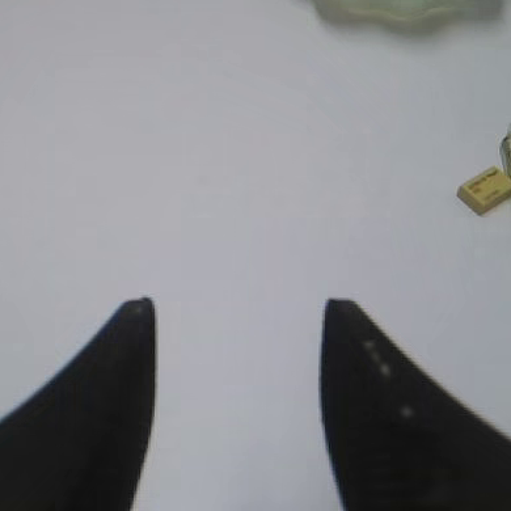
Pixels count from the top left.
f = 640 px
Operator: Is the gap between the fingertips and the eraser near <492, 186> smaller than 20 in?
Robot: yes
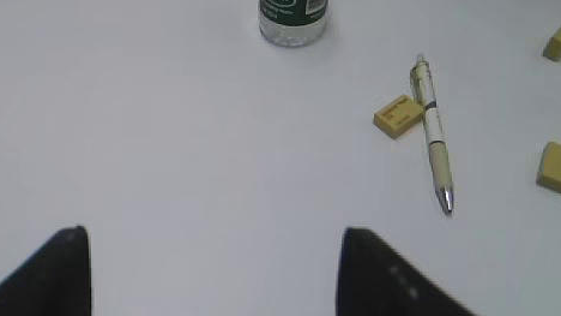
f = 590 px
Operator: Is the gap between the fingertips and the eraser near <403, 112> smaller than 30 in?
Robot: yes
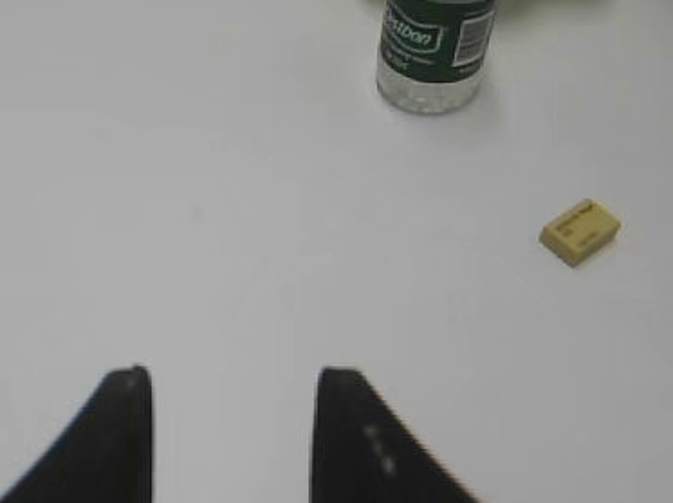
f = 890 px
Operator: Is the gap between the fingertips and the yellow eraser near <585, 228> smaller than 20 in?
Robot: yes
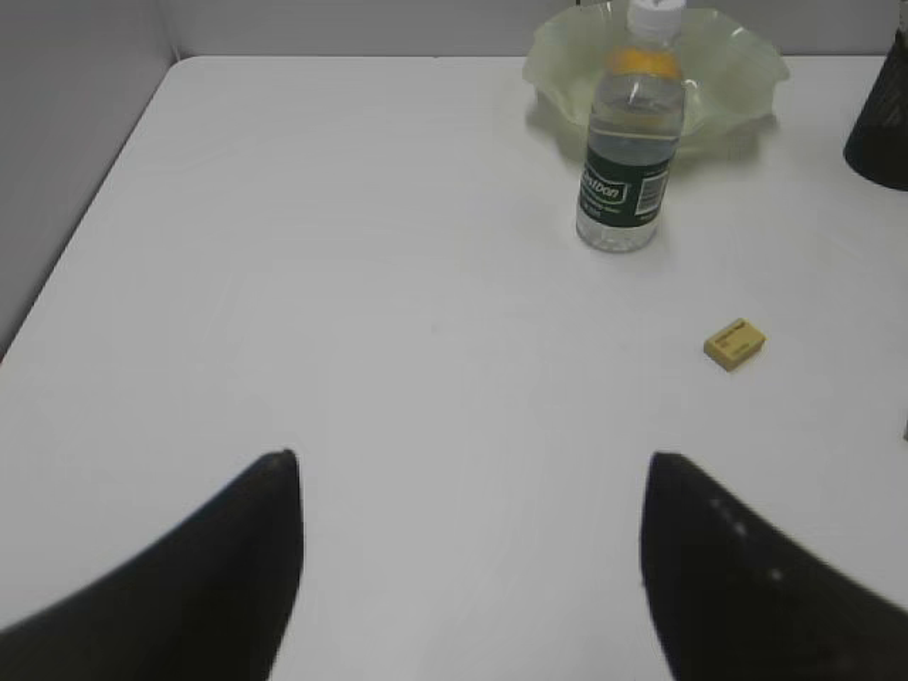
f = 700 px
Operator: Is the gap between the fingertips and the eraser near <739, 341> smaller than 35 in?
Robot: yes
